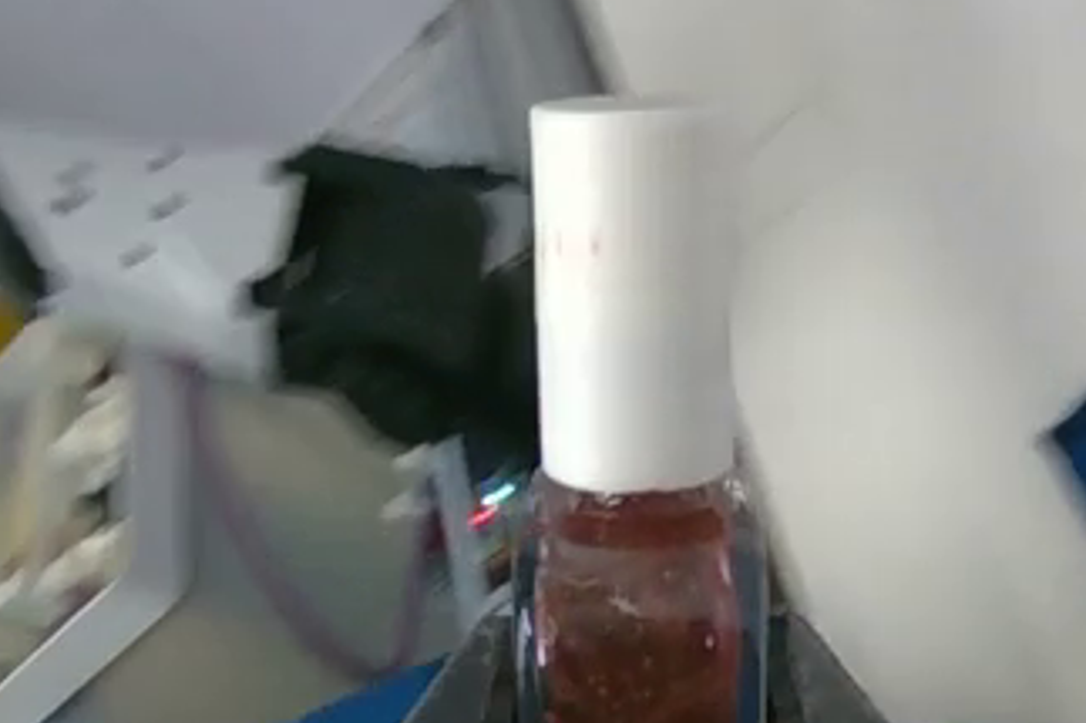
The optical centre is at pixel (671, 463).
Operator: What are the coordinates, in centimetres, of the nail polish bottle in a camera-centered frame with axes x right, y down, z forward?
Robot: (-0.2, 0.7, 11.4)
